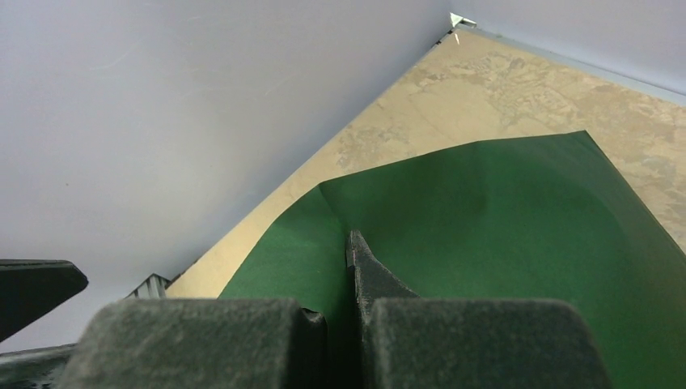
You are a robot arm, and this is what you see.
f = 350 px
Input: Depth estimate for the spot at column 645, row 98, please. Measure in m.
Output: 0.413
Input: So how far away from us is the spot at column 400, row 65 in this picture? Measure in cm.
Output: 65.8
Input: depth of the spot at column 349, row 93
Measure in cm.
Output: 63.7
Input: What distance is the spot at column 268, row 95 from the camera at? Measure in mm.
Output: 560
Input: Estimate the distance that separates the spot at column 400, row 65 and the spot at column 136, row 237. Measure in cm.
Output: 55.7
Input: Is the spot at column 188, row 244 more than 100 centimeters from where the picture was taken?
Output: No
